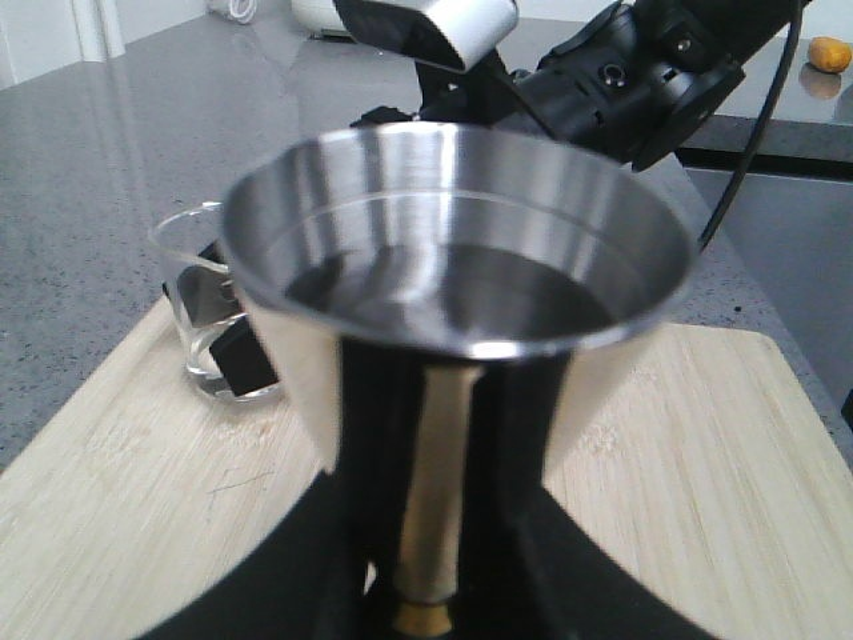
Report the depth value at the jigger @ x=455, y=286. 9.0cm
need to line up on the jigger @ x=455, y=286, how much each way right 0.4cm, up 4.1cm
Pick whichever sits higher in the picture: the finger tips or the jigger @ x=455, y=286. the jigger @ x=455, y=286
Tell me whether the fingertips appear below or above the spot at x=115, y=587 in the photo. above
